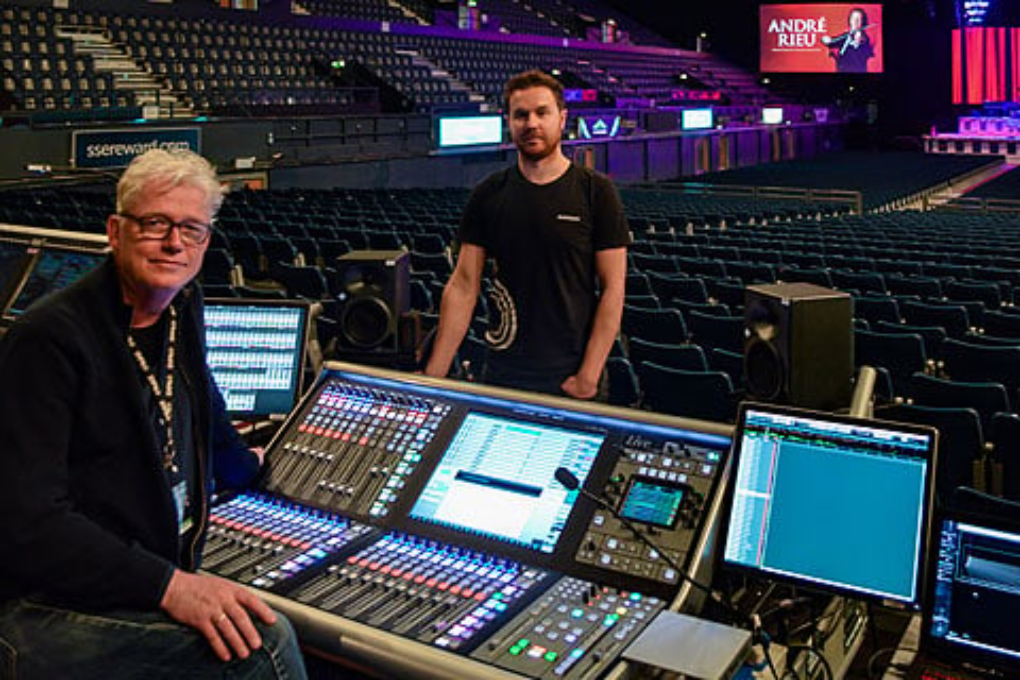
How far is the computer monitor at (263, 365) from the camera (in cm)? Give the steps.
Opposite edges: (257, 301), (257, 416)
Real span ~ 30.9 cm
Apparent span = 416 - 301 = 115 px
Focal length ~ 1080 px
Distance = focal length * real span / apparent span = 1080 * 30.9 / 115 = 290.2 cm
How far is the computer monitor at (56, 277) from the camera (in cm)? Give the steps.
Opposite edges: (4, 311), (103, 253)
Real span ~ 35.0 cm
Apparent span = sqrt((103 - 4)**2 + (311 - 253)**2) = 115 px
Distance = focal length * real span / apparent span = 1080 * 35.0 / 115 = 328.7 cm
